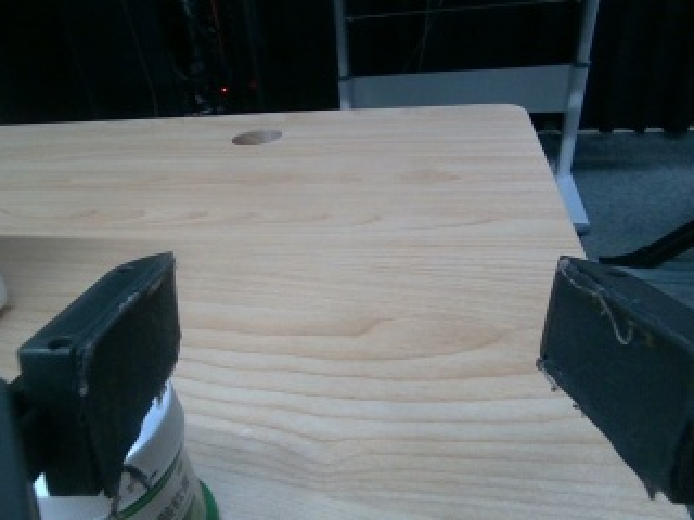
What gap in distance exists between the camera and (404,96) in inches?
60.10

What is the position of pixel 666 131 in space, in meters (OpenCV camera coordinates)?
(1.413, -0.574, 2.182)

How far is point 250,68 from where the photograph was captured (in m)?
1.821

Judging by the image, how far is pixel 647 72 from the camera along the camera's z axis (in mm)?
2068

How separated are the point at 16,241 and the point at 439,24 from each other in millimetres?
1842

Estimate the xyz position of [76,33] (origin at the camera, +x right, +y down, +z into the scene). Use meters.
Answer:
(-0.987, -0.830, 1.644)

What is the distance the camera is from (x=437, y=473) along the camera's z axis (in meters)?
0.150

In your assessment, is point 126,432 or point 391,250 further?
point 391,250

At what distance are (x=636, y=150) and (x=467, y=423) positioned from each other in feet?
7.578

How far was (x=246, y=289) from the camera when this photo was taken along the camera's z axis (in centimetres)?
24.0

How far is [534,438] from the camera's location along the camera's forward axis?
15.9 cm

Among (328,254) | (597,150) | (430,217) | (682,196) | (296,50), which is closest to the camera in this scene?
(328,254)

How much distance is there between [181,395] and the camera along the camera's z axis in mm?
182

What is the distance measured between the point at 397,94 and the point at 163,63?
88.1 centimetres

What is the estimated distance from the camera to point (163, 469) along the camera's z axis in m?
0.100

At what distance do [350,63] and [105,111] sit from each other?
98.4cm

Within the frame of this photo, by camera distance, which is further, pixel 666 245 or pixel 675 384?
pixel 666 245

